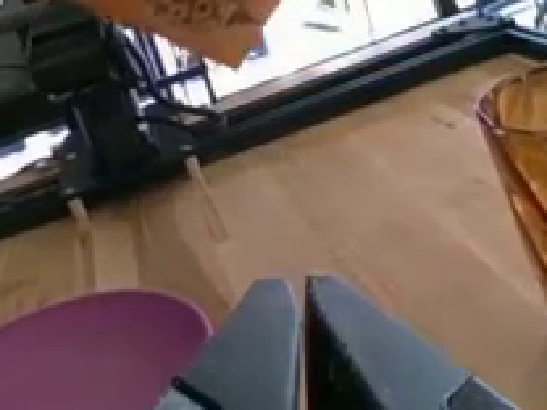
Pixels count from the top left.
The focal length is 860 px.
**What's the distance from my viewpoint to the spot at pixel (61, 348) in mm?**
The depth at the spot at pixel (61, 348) is 494 mm.

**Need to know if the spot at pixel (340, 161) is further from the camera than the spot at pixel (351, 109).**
No.

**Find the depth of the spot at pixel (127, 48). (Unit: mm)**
Along the camera's viewing axis, the spot at pixel (127, 48) is 728 mm out.

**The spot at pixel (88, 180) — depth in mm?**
The distance from the camera to the spot at pixel (88, 180) is 751 mm.

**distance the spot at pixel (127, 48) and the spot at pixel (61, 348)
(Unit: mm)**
The distance separating the spot at pixel (127, 48) and the spot at pixel (61, 348) is roughly 321 mm.

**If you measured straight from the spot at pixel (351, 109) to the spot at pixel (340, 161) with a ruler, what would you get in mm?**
Measured in 3D, the distance from the spot at pixel (351, 109) to the spot at pixel (340, 161) is 121 mm.

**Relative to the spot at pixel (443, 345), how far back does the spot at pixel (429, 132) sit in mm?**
Subtracting the depth of the spot at pixel (443, 345) from that of the spot at pixel (429, 132) gives 255 mm.

